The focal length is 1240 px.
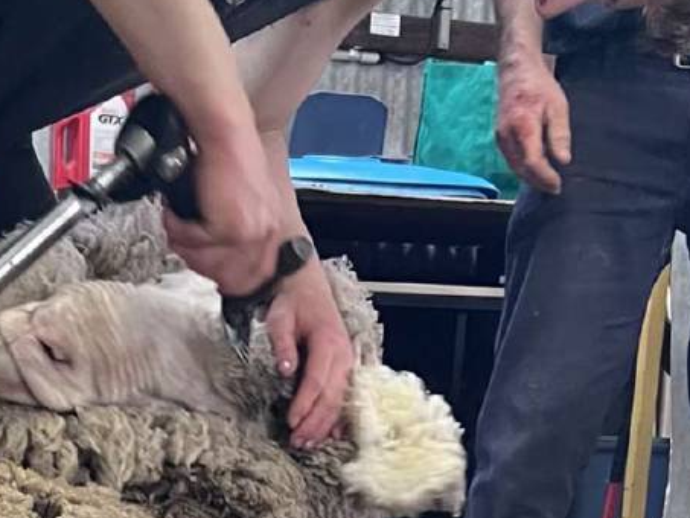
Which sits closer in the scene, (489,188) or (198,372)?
(198,372)

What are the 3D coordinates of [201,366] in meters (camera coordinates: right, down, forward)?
(-0.07, 0.05, 0.62)

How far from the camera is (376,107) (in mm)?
2295

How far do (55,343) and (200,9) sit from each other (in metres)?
0.17

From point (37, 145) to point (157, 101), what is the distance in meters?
0.24

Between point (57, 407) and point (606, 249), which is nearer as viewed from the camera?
point (57, 407)

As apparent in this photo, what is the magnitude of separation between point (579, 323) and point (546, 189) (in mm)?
128

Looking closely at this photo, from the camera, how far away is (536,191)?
1.20m

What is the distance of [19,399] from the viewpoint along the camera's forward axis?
579 millimetres

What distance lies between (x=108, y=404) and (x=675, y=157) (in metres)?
0.77

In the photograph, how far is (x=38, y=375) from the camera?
1.90ft

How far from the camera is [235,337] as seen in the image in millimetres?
624

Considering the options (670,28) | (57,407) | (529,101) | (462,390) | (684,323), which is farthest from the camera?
(462,390)

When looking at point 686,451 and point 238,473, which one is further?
point 686,451

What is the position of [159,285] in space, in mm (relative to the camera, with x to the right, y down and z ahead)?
(-100, 14, 661)

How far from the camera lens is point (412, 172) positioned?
2075 mm

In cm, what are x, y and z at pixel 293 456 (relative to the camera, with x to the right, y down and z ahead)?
(-3, 10, 61)

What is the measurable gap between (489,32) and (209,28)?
6.71ft

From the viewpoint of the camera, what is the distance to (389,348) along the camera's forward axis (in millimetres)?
1594

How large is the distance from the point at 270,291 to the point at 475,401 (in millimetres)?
1547

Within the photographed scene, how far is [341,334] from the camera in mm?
635

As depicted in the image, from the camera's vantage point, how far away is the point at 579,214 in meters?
1.19

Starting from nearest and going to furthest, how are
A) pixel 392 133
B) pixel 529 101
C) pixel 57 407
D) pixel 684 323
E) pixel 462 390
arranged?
pixel 57 407, pixel 529 101, pixel 684 323, pixel 462 390, pixel 392 133
